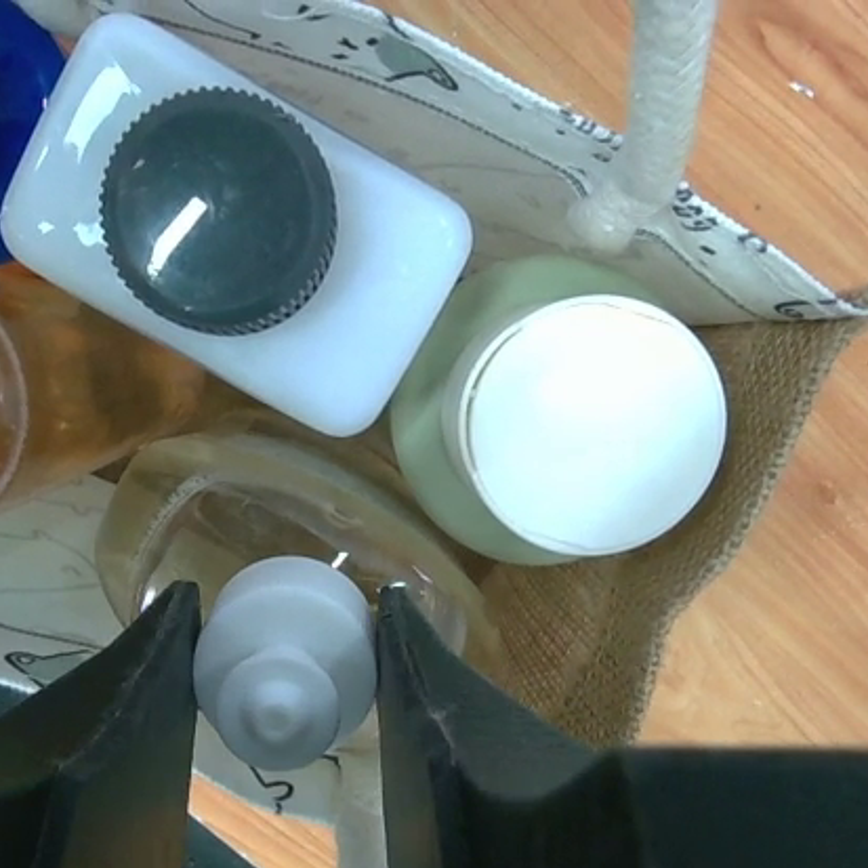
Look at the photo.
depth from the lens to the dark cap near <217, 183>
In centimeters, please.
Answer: Estimated at 11.8 cm.
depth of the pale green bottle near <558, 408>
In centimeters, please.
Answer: Estimated at 14.4 cm.
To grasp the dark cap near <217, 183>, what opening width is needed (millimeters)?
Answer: I'd put it at 34 mm.
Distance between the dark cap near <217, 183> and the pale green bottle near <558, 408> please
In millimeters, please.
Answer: Approximately 69 mm.
